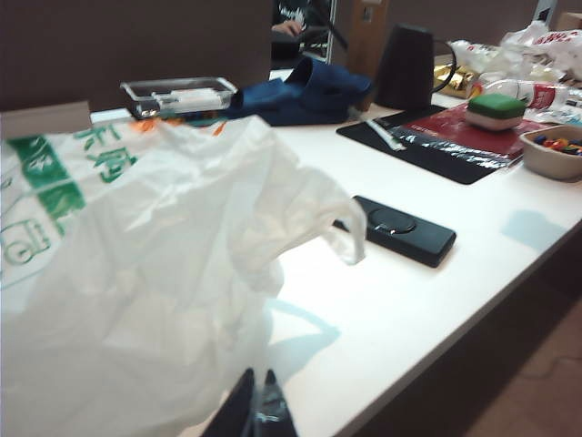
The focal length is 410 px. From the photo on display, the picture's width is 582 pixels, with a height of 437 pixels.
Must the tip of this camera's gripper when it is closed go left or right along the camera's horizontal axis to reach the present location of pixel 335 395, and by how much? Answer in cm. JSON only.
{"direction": "right", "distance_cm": 3.7}

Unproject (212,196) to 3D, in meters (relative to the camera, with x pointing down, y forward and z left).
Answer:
(-0.014, 0.241, 0.050)

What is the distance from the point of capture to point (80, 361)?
20.0 cm

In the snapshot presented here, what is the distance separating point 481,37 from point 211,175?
1.546m

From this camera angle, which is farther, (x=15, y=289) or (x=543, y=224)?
(x=543, y=224)

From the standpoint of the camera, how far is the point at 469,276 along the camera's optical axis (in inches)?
17.59

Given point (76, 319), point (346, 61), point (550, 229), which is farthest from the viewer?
point (346, 61)

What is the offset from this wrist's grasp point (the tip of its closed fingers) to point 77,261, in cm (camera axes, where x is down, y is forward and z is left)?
(-1.7, 11.3, 10.2)

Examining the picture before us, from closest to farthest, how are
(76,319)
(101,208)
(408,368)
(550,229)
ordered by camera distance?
1. (76,319)
2. (101,208)
3. (408,368)
4. (550,229)

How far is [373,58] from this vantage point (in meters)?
0.893

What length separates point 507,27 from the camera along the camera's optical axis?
5.216 feet

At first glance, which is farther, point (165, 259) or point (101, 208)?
point (165, 259)

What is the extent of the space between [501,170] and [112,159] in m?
0.633

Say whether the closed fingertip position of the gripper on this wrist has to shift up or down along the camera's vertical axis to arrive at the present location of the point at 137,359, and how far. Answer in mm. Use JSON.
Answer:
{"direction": "down", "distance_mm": 36}

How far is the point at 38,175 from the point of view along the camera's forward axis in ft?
0.816

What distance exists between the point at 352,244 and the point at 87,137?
199mm

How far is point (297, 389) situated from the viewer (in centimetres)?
31.3

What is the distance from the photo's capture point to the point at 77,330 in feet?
0.657

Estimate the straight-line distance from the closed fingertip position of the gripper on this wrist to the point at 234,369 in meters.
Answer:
0.247

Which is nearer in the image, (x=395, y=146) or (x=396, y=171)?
(x=396, y=171)

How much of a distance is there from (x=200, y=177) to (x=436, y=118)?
779 mm

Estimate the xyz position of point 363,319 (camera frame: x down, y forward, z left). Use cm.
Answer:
(9.2, 38.1, -6.0)

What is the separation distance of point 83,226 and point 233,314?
121mm

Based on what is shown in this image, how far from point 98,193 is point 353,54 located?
770 millimetres

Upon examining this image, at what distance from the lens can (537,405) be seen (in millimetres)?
1016

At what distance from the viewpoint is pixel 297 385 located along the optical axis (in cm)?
31.7

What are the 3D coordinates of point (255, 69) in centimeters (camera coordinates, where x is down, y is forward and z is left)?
(-33.8, 93.4, 9.7)
